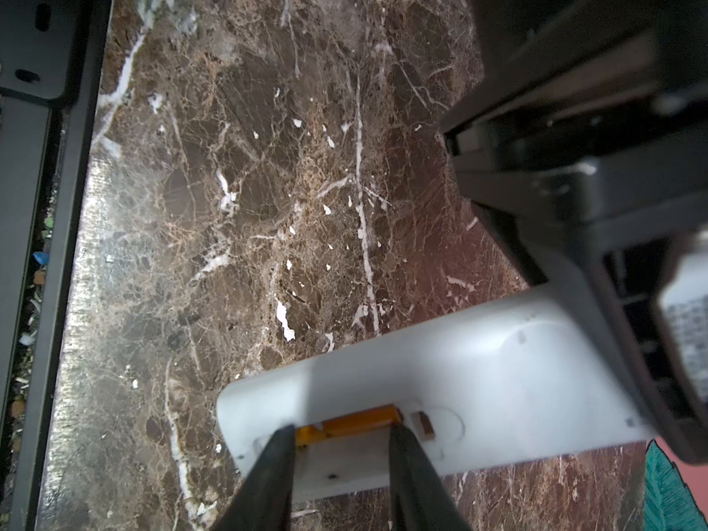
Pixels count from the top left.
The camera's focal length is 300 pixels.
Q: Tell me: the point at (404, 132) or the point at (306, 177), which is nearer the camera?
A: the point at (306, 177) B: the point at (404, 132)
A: A
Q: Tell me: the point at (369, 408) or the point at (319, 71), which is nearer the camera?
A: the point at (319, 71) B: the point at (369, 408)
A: B
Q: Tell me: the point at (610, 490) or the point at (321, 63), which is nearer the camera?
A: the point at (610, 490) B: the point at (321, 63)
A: B
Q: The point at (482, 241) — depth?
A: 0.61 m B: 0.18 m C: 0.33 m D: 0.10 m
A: C
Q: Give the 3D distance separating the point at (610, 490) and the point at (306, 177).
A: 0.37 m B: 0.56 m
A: B
